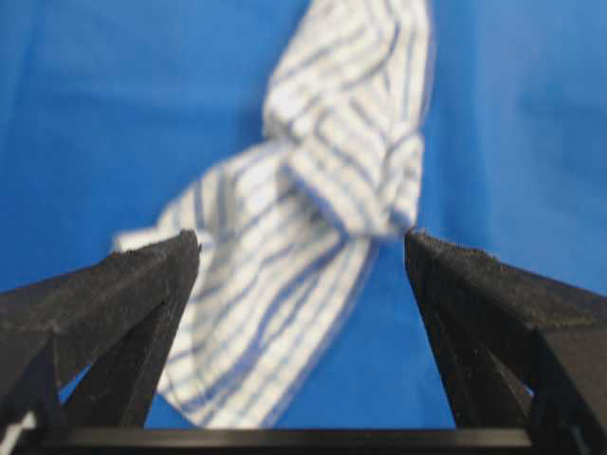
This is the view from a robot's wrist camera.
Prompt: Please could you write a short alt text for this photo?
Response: A crumpled striped cloth on a blue surface, seen between two dark gripper fingers.

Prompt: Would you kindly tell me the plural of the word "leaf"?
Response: Leaves

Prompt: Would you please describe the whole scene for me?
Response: A crumpled cloth with light and grey-blue stripes lies on a plain blue surface. Two dark gripper fingers reach in from the lower left and lower right corners, with a dark bar along the bottom edge. The picture is somewhat blurry.

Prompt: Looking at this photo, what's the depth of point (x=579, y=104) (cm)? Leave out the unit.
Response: 42.4

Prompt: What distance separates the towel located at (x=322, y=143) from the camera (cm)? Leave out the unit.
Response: 37.6

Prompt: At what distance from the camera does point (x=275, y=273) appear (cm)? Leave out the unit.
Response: 35.7

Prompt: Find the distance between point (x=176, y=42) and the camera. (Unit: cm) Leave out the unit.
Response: 43.3

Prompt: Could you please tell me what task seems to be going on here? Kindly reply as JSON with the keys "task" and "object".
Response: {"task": "possibly handling or straightening a crumpled cloth", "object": "striped cloth"}

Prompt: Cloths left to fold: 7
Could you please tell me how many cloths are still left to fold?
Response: There are 7 cloths left to fold.

